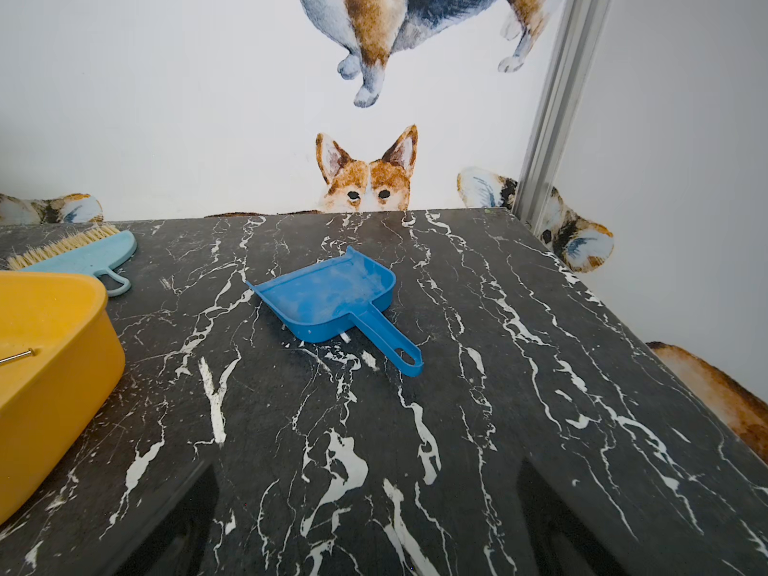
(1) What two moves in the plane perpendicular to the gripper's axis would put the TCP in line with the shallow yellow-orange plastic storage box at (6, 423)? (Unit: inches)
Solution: The gripper should go 7.1in left and 1.5in down.
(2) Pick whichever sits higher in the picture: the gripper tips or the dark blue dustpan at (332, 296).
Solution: In the picture, the dark blue dustpan at (332, 296) appears higher than the gripper tips.
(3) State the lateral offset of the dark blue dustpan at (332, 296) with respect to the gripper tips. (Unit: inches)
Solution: Roughly 1.5in left.
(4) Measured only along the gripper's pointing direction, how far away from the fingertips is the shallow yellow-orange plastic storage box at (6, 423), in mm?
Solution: About 51mm, forward only.
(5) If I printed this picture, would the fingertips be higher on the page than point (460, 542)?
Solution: Yes.
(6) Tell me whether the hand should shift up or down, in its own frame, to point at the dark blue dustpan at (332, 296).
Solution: It's down in the gripper's frame.
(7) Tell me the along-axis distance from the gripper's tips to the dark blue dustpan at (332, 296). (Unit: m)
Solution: Estimated 0.223m.
